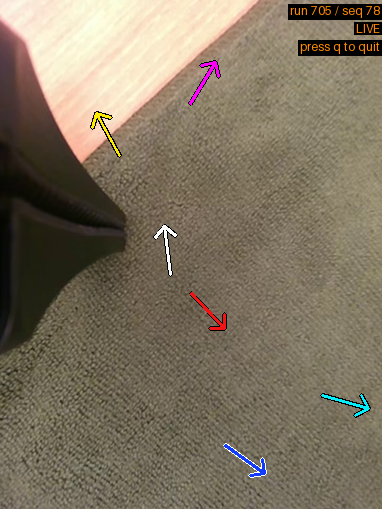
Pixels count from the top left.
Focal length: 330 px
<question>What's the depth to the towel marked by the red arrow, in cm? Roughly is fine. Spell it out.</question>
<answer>Seventeen centimetres</answer>
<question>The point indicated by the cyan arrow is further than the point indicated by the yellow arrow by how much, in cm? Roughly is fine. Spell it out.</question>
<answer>Four centimetres</answer>
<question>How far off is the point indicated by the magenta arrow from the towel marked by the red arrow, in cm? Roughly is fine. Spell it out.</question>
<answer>Thirteen centimetres</answer>
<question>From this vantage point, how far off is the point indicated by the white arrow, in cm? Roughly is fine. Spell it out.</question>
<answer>Sixteen centimetres</answer>
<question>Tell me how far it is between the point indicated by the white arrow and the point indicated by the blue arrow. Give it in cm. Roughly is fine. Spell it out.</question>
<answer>Fourteen centimetres</answer>
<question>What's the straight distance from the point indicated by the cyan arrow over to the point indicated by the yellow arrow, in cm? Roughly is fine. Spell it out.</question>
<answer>Nineteen centimetres</answer>
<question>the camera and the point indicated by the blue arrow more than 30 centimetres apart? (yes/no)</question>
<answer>No</answer>
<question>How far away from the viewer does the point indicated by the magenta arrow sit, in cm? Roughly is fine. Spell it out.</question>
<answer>Seventeen centimetres</answer>
